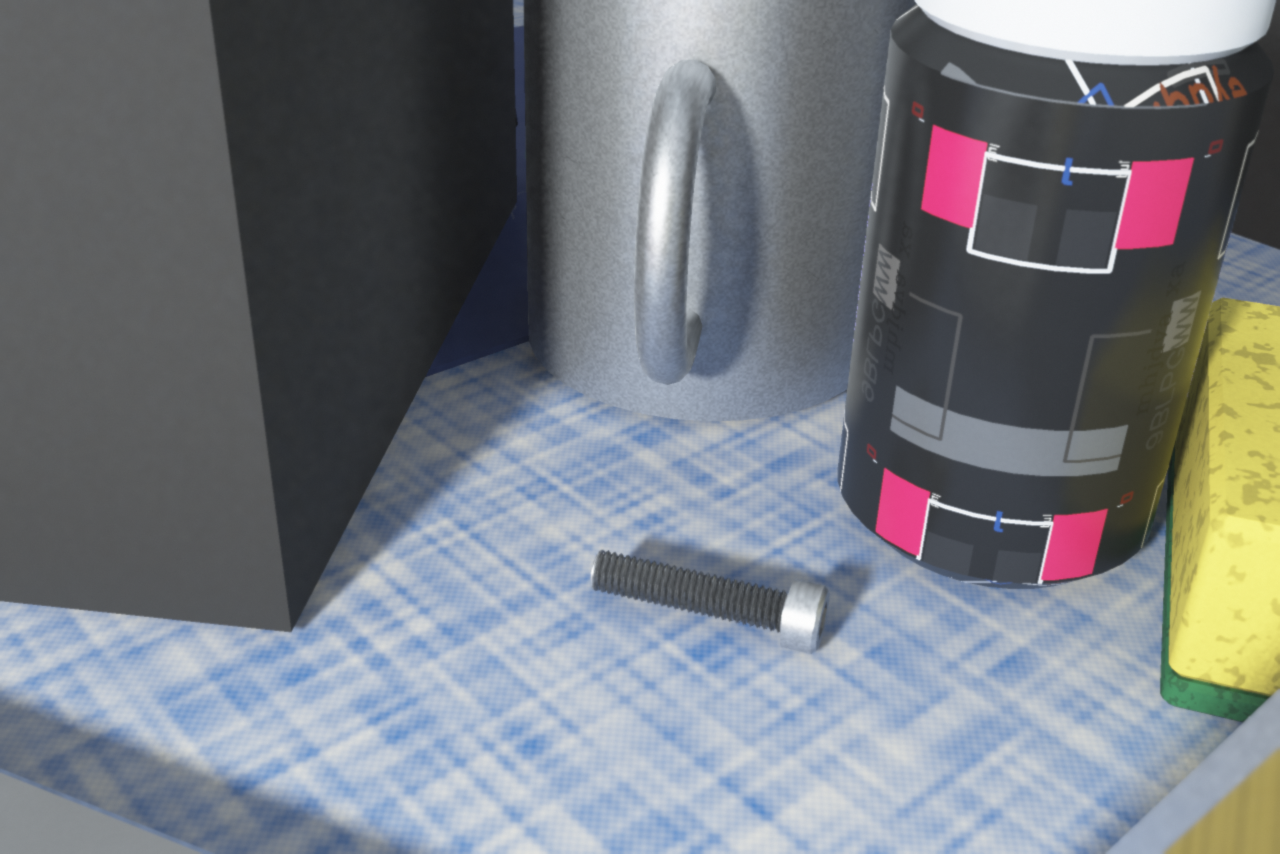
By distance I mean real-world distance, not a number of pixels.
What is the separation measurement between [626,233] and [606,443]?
4.6cm

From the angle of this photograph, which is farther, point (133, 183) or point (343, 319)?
point (343, 319)

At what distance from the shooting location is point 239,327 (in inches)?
8.64

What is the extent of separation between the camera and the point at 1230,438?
0.801 feet

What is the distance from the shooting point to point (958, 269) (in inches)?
9.33

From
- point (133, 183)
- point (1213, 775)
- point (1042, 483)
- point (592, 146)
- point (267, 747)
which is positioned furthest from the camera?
point (592, 146)

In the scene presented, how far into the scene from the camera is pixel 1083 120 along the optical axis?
21.6 cm

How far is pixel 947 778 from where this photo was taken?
0.228 m

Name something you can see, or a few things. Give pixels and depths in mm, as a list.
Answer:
- bolt [719,597]: 253 mm

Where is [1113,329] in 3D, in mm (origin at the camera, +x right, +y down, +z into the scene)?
(79, -16, 235)

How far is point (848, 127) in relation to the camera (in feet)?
0.951

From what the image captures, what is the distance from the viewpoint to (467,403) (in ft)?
1.062

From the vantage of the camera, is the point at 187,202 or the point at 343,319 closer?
the point at 187,202

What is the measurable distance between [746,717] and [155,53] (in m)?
0.139

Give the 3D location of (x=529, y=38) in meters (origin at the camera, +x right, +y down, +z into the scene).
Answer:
(-0.024, -0.083, 0.301)

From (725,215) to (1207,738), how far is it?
0.440ft

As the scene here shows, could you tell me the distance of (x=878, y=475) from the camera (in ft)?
0.880

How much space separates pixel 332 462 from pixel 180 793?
6.9cm
